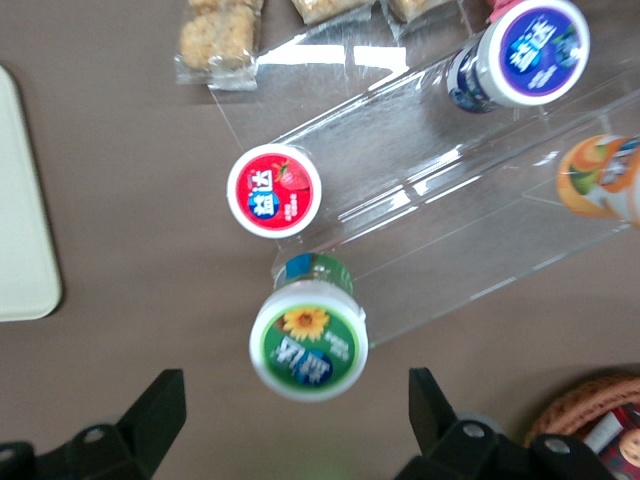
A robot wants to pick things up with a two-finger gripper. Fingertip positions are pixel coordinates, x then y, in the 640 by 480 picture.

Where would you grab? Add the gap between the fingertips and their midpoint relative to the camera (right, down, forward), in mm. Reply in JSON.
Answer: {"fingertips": [[247, 137], [310, 237]], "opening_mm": 77, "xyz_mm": [-29, -34, 253]}

